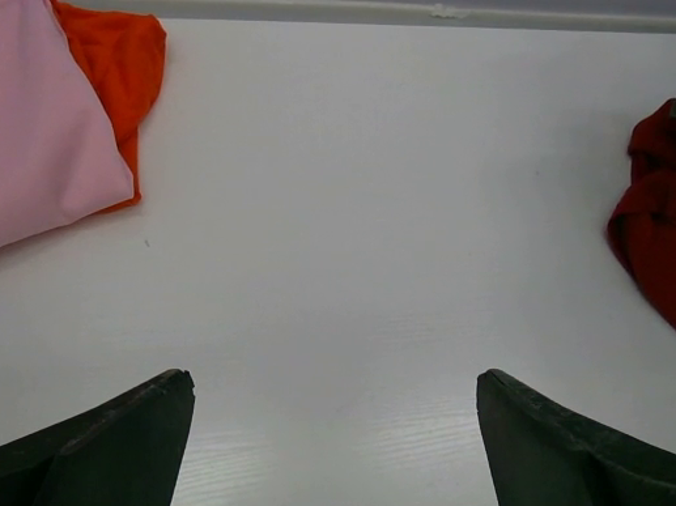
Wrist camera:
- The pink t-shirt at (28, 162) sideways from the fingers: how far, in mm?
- That's 223 millimeters left.
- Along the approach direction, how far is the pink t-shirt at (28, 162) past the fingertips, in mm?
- Still 229 millimeters.
